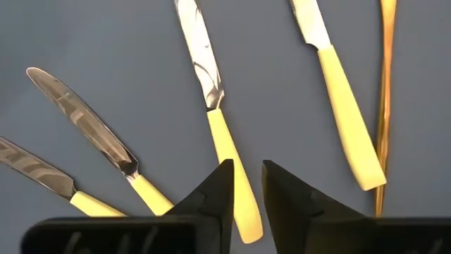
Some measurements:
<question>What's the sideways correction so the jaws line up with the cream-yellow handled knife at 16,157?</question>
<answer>Left: 0.169 m.</answer>
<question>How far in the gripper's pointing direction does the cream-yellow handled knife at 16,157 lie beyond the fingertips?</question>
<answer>0.055 m.</answer>
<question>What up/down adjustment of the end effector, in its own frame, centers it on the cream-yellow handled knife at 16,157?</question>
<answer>Down: 0.023 m.</answer>
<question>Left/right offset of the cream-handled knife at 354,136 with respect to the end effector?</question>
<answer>Right: 0.082 m.</answer>
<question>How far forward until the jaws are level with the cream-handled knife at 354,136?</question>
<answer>0.056 m.</answer>
